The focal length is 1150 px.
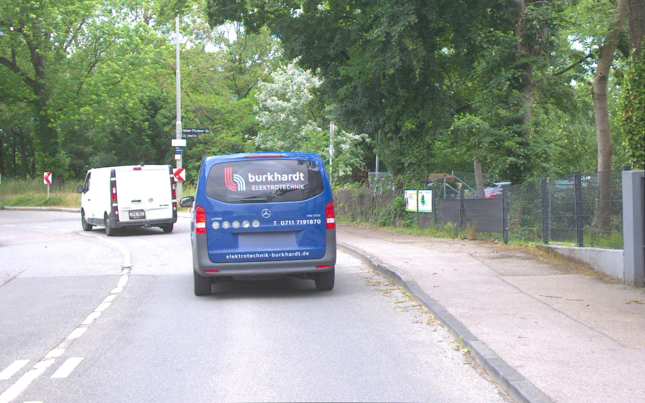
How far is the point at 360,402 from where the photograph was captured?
26.1 ft

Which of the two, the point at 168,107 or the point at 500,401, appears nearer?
the point at 500,401

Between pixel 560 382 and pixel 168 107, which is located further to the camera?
pixel 168 107

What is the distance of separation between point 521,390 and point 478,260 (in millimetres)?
10133

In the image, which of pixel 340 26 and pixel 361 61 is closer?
pixel 361 61

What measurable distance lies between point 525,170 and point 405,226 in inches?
170

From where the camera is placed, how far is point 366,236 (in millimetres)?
24443

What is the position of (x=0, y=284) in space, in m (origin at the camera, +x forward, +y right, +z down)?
(18.17, -5.04, 1.36)

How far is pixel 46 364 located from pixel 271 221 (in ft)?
15.9

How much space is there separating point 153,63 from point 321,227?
38387 millimetres

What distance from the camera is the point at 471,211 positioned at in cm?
2412

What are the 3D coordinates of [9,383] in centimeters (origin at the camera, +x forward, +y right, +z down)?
(876, -236, 141)

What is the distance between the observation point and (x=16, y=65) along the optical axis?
5466 cm

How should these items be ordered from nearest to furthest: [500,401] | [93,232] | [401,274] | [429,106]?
1. [500,401]
2. [401,274]
3. [429,106]
4. [93,232]

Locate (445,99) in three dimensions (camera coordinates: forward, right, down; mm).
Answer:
(28487, 3107, -2395)

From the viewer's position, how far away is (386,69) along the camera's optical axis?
89.1ft

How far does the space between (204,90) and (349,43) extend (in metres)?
27.4

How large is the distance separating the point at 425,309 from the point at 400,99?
618 inches

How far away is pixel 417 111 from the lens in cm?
2788

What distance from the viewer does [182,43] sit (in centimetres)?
5245

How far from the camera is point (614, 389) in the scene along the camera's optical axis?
7.87m

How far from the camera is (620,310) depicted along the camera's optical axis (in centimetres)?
1210

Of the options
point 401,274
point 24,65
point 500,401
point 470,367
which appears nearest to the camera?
point 500,401
